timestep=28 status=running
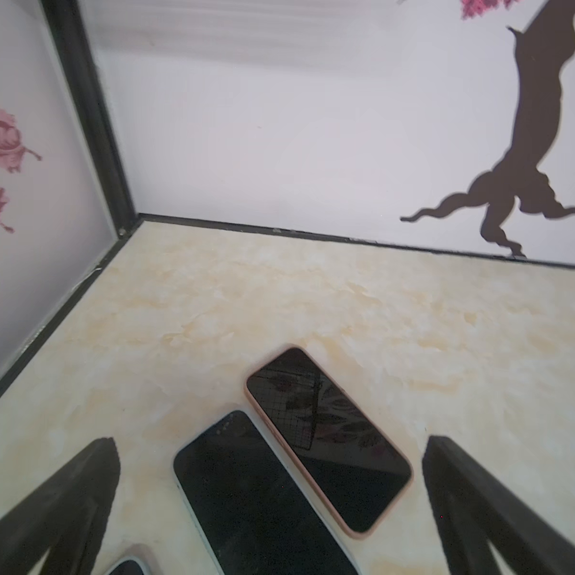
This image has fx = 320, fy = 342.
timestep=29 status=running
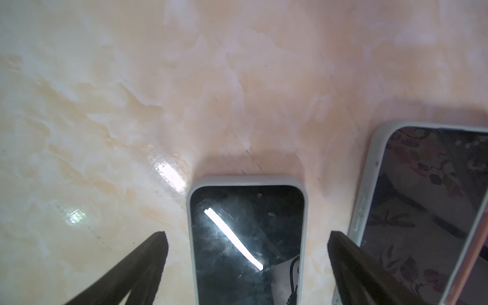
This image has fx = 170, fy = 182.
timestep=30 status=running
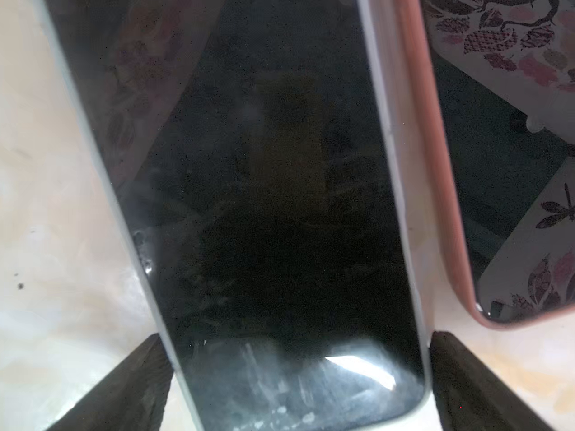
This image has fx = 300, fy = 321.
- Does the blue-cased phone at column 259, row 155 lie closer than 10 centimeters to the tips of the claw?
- yes
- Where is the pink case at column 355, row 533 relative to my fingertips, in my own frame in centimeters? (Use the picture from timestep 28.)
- It needs 6.2 centimeters to the right, 16.6 centimeters down and 6.3 centimeters forward.
